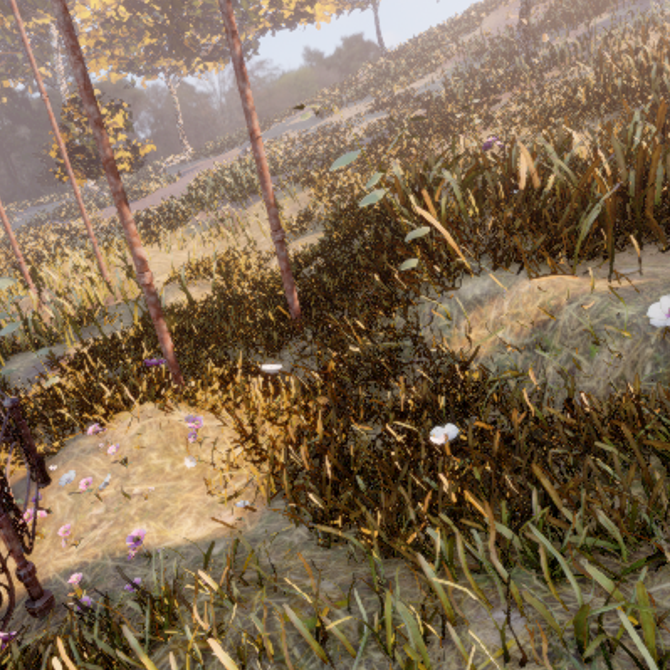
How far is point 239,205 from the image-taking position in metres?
23.2

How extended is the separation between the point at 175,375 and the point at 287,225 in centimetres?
1243

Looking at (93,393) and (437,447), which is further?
(93,393)

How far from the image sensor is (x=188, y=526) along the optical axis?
483cm

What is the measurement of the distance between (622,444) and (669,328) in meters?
1.34

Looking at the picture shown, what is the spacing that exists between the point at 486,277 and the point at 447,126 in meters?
17.0

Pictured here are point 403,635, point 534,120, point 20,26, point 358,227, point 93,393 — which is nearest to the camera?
point 403,635

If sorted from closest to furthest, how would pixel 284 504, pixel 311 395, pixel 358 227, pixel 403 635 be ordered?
pixel 403 635, pixel 284 504, pixel 311 395, pixel 358 227

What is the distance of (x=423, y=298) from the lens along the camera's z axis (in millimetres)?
5927

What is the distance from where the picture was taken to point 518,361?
5.55 meters

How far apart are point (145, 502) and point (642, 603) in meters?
4.34

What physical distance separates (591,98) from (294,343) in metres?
14.1

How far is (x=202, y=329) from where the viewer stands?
34.1 ft

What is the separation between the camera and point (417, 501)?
3.70 m

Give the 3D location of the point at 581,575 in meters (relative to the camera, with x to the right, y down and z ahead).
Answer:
(1.02, 1.02, 2.36)

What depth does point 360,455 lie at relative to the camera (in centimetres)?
472

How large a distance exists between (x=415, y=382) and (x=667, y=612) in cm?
350

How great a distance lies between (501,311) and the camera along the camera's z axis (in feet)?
19.0

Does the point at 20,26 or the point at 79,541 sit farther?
the point at 20,26

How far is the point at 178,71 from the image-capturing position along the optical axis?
6058 cm

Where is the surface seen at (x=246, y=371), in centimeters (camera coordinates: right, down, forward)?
(-132, 54, 764)

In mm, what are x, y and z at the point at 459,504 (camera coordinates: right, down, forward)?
(845, 1192, 3832)

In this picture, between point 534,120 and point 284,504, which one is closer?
point 284,504
